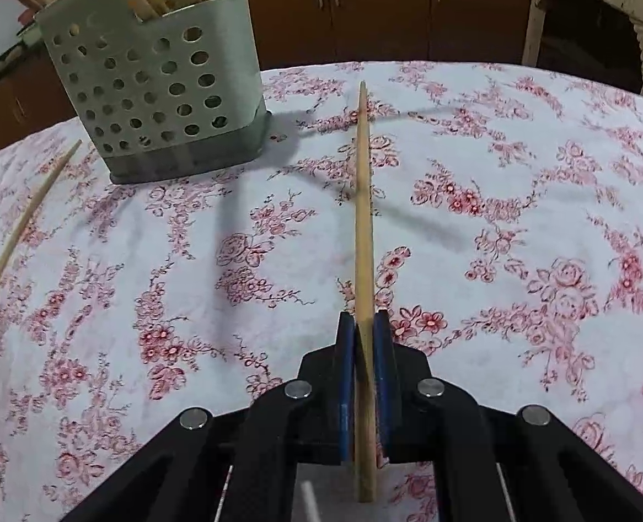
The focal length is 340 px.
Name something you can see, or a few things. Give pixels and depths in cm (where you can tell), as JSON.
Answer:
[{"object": "cream side table", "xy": [641, 23]}, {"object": "holder", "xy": [156, 78], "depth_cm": 15.4}]

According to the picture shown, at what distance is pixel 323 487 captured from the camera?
0.326ft

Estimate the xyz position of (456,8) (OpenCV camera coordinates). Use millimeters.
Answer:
(484, -955, 948)

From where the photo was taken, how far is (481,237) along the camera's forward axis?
151mm

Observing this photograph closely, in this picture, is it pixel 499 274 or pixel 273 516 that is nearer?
pixel 273 516

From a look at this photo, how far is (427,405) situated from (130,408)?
0.125 metres

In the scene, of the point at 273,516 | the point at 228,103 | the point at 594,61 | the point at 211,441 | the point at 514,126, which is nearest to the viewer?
the point at 273,516

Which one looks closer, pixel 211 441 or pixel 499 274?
pixel 211 441

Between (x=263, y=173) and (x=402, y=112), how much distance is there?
11.1cm

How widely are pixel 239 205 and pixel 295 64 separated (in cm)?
129.4

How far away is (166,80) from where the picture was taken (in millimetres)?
157

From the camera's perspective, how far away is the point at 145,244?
178 mm

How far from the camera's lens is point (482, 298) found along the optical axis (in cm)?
13.3

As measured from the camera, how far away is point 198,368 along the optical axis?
132 millimetres

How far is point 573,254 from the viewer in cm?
13.7

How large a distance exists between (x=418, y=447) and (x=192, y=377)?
0.327 feet

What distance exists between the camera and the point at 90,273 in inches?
6.76

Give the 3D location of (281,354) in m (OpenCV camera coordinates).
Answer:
(-0.016, 0.037, 0.132)
